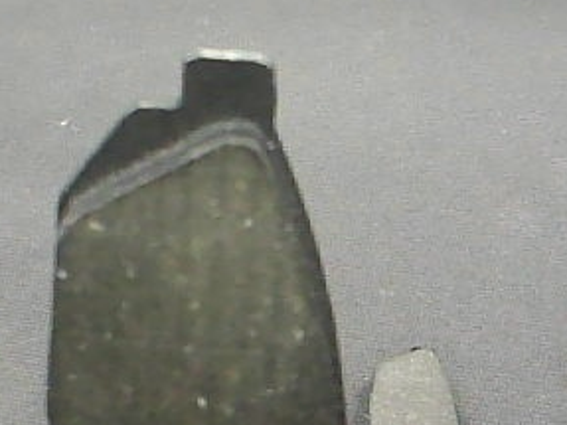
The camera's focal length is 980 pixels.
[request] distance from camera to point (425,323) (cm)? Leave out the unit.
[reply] 42.3
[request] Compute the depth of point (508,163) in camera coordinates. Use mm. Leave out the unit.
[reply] 497
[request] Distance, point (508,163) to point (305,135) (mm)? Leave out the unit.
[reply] 105
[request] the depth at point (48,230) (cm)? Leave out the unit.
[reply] 49.0
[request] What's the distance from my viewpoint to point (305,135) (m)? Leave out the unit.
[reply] 0.528
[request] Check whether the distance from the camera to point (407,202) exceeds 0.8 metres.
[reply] no
